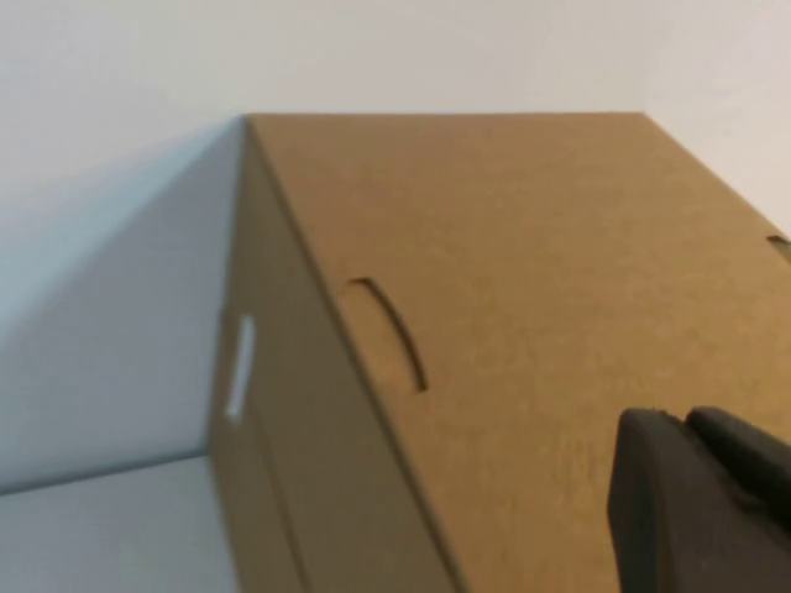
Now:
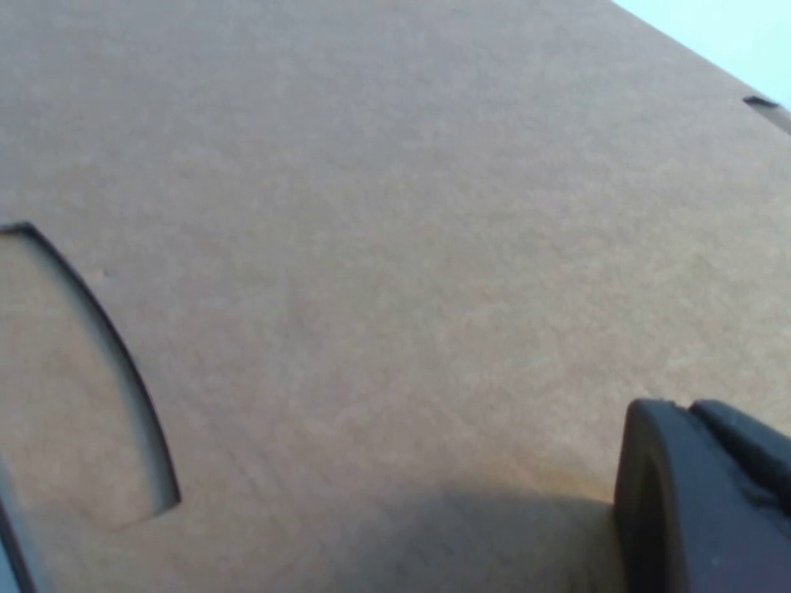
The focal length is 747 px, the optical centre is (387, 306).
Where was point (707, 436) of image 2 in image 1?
on the gripper
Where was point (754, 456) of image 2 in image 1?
on the gripper
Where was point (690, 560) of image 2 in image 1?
on the gripper
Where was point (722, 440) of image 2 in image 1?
on the gripper
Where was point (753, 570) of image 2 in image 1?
on the gripper
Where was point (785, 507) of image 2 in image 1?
on the gripper
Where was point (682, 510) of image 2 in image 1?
on the gripper
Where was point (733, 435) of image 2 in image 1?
on the gripper
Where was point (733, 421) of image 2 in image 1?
on the gripper
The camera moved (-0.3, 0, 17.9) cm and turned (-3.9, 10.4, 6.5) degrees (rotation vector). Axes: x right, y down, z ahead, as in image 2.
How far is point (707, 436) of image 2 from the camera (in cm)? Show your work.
Match in image 1: it moves with the camera, so can't triangulate
Estimated depth ~ 10.1 cm
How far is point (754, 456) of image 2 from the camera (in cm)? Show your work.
Match in image 1: it moves with the camera, so can't triangulate
Estimated depth ~ 9.4 cm
